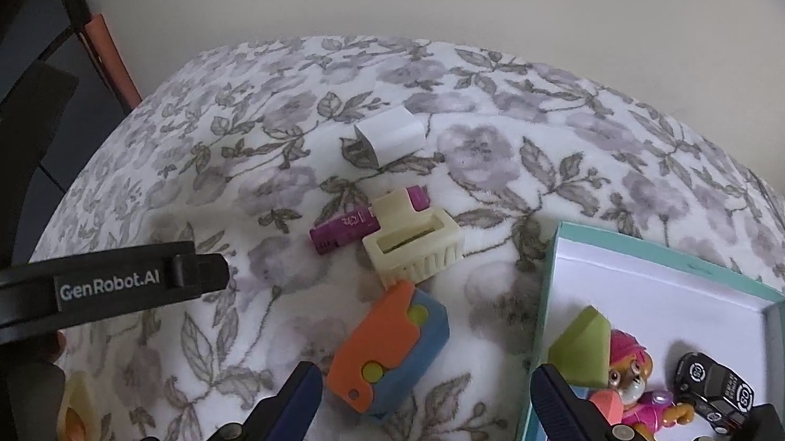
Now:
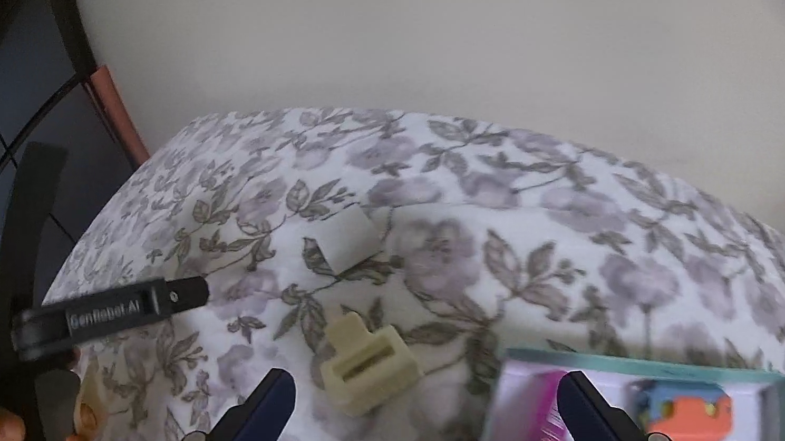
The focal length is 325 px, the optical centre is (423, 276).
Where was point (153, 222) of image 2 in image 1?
[164, 142]
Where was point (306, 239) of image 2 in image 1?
[342, 139]
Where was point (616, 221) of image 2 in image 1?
[633, 146]
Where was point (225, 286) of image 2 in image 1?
[254, 185]
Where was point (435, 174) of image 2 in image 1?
[468, 91]
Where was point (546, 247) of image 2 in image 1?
[576, 156]
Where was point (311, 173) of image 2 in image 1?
[341, 86]
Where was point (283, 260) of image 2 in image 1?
[319, 158]
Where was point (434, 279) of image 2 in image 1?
[477, 173]
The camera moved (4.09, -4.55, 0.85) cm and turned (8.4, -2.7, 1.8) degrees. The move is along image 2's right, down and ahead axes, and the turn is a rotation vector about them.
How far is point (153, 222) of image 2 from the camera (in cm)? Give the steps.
Match in image 1: (164, 142)
Lens distortion: too large to triangulate
Estimated depth ≈ 33.6 cm
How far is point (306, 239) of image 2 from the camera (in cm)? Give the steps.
Match in image 1: (342, 139)
Lens distortion: too large to triangulate
Estimated depth ≈ 26.6 cm
